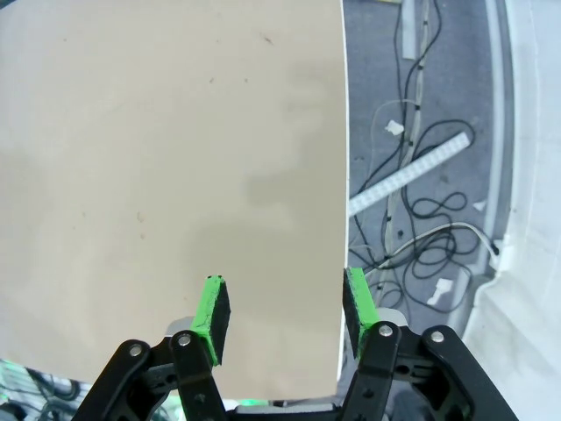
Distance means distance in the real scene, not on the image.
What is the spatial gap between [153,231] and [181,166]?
86 millimetres

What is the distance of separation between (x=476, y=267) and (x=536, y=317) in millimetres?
337

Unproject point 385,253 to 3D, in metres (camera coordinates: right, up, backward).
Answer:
(0.412, -0.123, -1.153)

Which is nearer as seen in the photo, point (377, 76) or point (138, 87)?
point (138, 87)

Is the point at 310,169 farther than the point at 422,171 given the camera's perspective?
No

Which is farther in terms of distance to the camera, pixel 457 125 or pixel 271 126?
pixel 457 125

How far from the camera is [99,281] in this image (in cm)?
36.2

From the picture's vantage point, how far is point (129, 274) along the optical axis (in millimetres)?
356

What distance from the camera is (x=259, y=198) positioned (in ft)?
0.986

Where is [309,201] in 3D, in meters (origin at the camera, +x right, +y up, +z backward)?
(0.033, 0.018, -0.306)

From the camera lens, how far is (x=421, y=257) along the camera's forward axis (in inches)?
44.79

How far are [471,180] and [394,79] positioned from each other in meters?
0.468

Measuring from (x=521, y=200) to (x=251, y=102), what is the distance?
1.196m

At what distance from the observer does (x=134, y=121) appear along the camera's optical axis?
0.283 metres

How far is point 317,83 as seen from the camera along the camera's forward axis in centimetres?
27.0

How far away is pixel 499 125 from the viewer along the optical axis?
97.3 centimetres

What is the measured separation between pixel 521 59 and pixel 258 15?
122.0cm

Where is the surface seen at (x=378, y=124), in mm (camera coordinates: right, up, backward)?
(358, 337, -1047)

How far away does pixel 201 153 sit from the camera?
0.302 m

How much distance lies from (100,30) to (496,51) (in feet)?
4.284

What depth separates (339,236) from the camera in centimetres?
31.1
